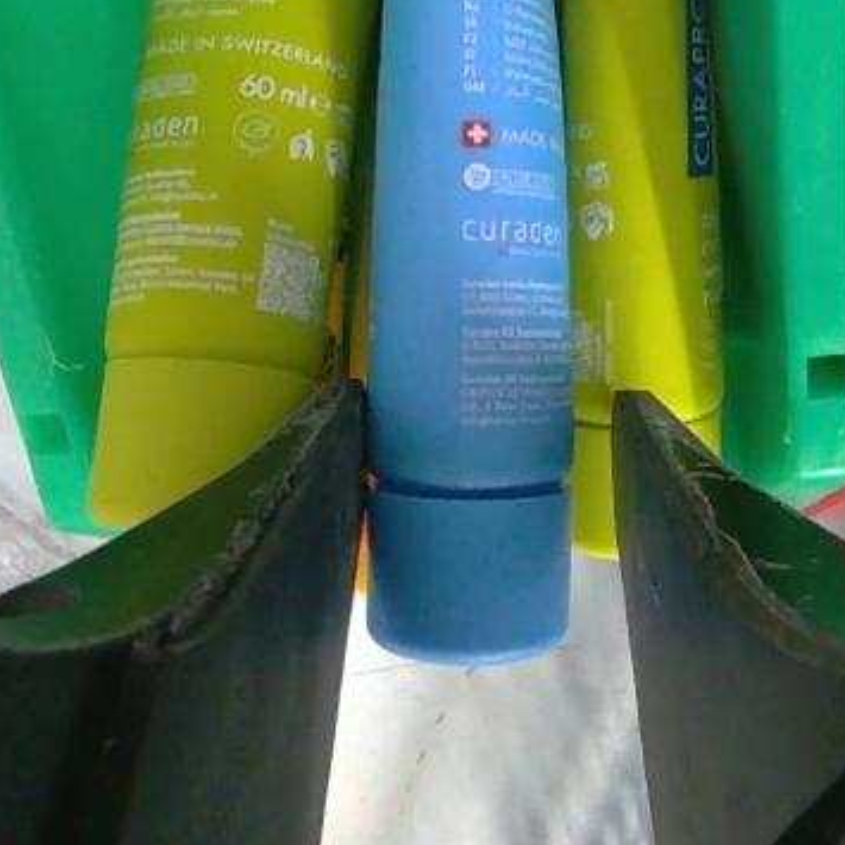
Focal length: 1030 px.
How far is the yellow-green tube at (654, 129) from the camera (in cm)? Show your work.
Actual size ≈ 2.1 cm
Edge pixels: (571, 131), (713, 129)
Size in pixels = √((713 - 571)² + (131 - 129)²) = 142 px
Distance from the camera = focal length × actual size / size in pixels = 1030 × 2.1 / 142 = 15.2 cm
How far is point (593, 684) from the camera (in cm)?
26.2
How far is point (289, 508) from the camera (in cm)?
9.7
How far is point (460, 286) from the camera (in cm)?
13.4
